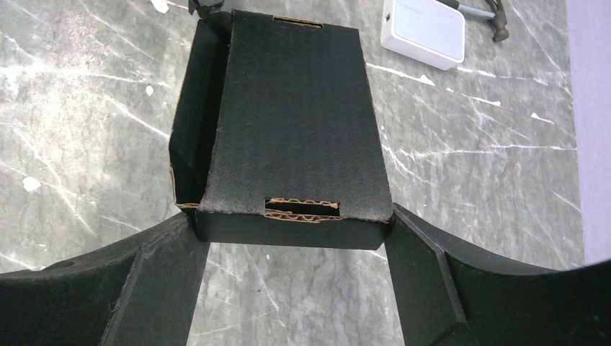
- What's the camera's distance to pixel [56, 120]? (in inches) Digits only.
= 9.1
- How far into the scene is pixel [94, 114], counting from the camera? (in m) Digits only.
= 0.241
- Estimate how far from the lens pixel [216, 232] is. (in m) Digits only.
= 0.122
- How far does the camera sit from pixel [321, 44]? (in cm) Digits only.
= 17.9
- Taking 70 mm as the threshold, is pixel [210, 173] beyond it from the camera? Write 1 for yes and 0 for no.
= 1
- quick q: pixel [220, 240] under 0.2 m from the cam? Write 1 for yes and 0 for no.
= 1
